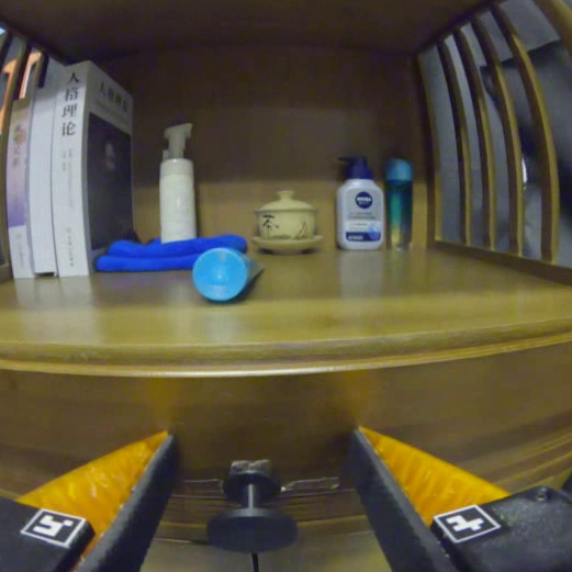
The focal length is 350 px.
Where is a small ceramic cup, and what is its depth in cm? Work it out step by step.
Position in the image: (286, 223)
Edges: (256, 215), (314, 215)
Size in pixels = 314 - 256 = 58 px
Actual size: about 6.7 cm
Depth = focal length * actual size / size in pixels = 350 * 6.7 / 58 = 40.4 cm
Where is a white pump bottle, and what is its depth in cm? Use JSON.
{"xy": [174, 179], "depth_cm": 40.1}
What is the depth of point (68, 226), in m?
0.305
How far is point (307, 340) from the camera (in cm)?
13.4
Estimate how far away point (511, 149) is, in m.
0.257
